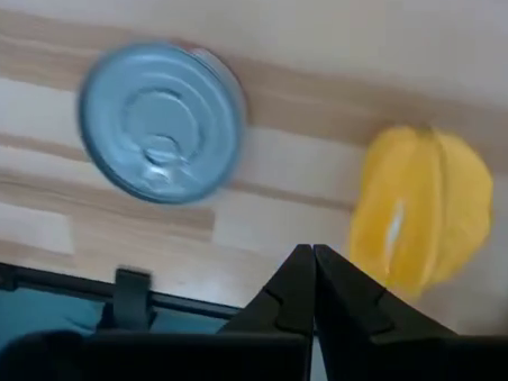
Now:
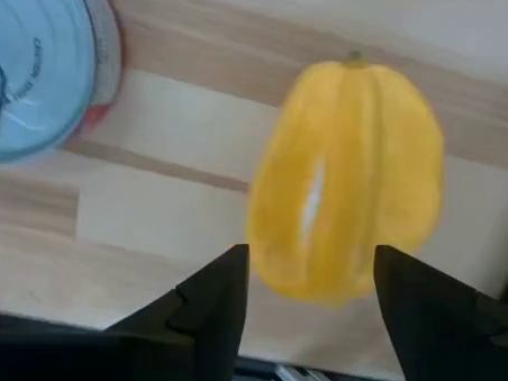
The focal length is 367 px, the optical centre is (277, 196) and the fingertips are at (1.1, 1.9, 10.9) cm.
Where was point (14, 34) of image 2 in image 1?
[187, 125]
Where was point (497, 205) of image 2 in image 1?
out of view
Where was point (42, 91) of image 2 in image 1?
[202, 157]
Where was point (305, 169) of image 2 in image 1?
[390, 206]
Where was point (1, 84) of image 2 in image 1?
[178, 155]
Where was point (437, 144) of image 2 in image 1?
[489, 187]
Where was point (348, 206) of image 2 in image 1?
[421, 234]
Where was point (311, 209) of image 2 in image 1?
[394, 232]
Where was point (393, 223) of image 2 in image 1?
[455, 241]
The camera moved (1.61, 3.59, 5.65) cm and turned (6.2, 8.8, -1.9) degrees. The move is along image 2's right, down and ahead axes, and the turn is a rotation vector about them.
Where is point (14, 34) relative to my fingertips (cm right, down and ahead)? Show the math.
Same point in image 1: (187, 125)
Lens distortion: small
Without the rotation = (187, 125) rotated by (-6.2, -8.8, 1.9) degrees = (128, 159)
Disparity in y = 159 - 34 = 125 px
Pixels from centre = 159 - 196 = -37 px
Depth = (focal length * move down - pixels from centre * move ahead) / disparity = (367 * 3.59 - (-37) * 5.65) / 125 = (1317.53 - (-209.05)) / 125 = 1526.58 / 125 = 12.2 cm
Right of the camera ≈ -8.9 cm
Down from the camera ≈ -5.4 cm
From the fingertips = (right, down, depth) - fingertips = (-8.9, -5.4, 12.2) - (1.1, 1.9, 10.9) = (-10.0, -7.3, 1.3) cm
Would the fingertips close on that exact spot? no
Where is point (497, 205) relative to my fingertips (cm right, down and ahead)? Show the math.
Same point in image 1: out of view, so can't triangulate
Depth by eye ≈ 18.8 cm
Right of the camera = (x - centre x) * depth / focal length = (497 - 277) * 18.8 / 367 = 11.3 cm
Down from the camera = (y - centre y) * depth / focal length = (205 - 196) * 18.8 / 367 = 0.5 cm
From the fingertips = (right, down, depth) - fingertips = (11.3, 0.5, 18.8) - (1.1, 1.9, 10.9) = (10.2, -1.4, 7.9) cm
Would the fingertips close on that exact spot? no
